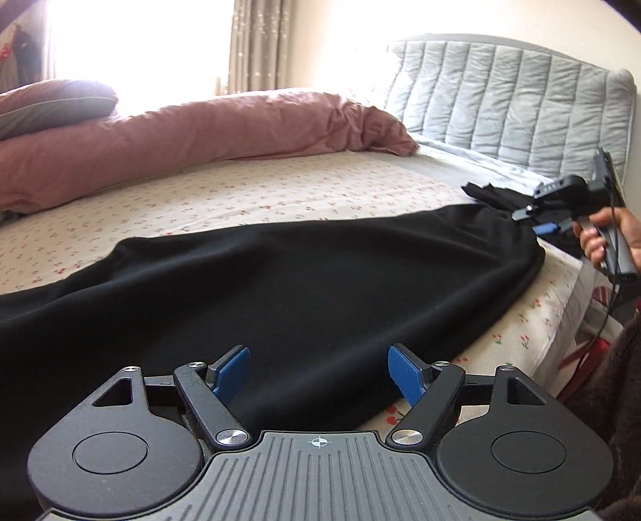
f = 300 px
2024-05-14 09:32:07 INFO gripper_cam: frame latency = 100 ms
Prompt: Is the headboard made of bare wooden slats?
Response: No, the headboard is padded and quilted.

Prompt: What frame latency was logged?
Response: The logged frame latency was 100 ms.

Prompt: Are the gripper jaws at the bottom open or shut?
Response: Open

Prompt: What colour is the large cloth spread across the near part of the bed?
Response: Black

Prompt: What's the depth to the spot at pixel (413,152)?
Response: 103.6 centimeters.

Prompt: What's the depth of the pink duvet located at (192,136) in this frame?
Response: 62.0 centimeters.

